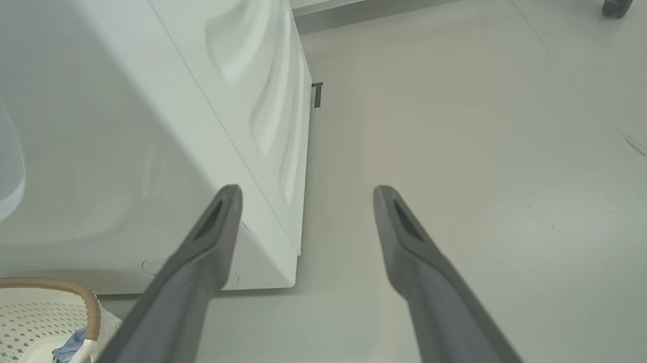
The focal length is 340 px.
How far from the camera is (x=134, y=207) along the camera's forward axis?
0.907 feet

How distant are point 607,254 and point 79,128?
0.54m

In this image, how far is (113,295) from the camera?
19.40 inches

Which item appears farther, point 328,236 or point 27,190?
point 328,236

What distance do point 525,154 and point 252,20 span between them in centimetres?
44.0

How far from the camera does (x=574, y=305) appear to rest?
378 mm

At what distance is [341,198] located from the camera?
1.817 feet

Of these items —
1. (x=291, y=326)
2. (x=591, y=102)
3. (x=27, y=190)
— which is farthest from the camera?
(x=591, y=102)

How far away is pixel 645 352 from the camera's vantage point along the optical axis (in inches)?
13.12

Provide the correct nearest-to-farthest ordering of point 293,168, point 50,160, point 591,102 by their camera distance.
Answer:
point 50,160 → point 293,168 → point 591,102

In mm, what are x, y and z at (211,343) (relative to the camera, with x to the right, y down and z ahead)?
(-149, 216, 426)

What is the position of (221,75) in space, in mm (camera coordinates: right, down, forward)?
(-89, -92, 286)

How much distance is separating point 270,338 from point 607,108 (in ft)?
2.04

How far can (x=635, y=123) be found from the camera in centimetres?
52.7

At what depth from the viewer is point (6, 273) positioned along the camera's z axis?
40.1 cm

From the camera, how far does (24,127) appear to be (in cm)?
20.5

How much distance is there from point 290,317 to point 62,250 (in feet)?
0.92

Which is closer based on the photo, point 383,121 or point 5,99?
point 5,99

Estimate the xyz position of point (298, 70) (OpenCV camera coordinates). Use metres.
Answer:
(-0.048, -0.207, 0.631)

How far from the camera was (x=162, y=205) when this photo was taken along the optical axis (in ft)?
0.90

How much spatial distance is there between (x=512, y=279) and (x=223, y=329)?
0.37m

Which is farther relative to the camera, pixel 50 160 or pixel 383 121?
pixel 383 121

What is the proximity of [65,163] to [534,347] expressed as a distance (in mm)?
470
